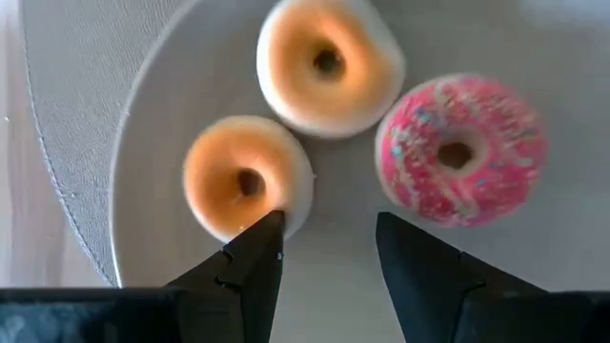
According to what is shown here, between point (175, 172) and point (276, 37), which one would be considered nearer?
point (276, 37)

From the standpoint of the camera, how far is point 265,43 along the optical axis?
108mm

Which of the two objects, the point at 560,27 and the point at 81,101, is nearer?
the point at 560,27

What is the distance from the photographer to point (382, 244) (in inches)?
3.88

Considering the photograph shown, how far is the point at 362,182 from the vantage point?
123mm

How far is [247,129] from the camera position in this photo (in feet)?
0.376

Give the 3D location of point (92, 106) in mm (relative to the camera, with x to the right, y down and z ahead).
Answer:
(-106, -34, 151)

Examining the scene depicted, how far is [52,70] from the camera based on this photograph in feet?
0.508

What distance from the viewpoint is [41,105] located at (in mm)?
159

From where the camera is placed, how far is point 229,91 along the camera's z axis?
0.430 ft

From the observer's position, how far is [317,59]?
4.49 inches

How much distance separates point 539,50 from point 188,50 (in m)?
0.138

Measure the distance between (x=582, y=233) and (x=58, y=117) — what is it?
0.238 m

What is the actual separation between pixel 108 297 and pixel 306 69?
95 millimetres

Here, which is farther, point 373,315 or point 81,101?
point 81,101

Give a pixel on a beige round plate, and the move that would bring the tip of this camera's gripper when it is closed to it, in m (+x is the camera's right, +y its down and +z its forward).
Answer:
(143,151), offset (-0.088, -0.030, 0.036)

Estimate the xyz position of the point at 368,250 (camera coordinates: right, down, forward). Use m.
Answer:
(0.025, 0.031, 0.125)

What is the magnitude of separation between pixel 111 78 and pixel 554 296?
0.177 meters
